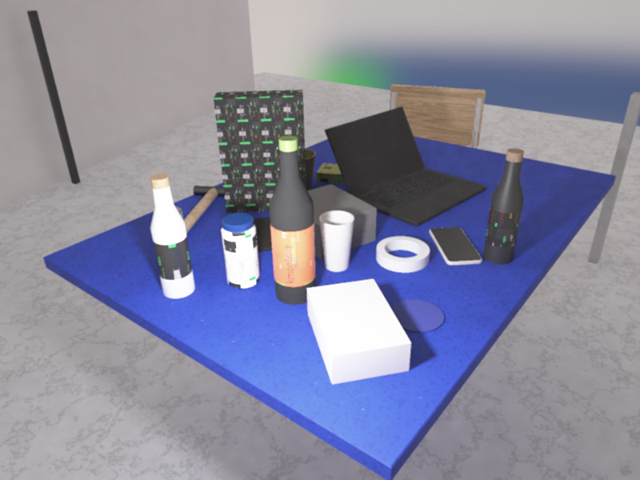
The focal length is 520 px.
the spot at x=530, y=164 z distance from camera: 1.57 m
depth at the bottle at x=170, y=242: 0.93 m
the spot at x=406, y=120 z distance from camera: 1.51 m
the cup at x=337, y=238 camera depth: 1.01 m
the spot at x=234, y=137 range from camera: 1.22 m
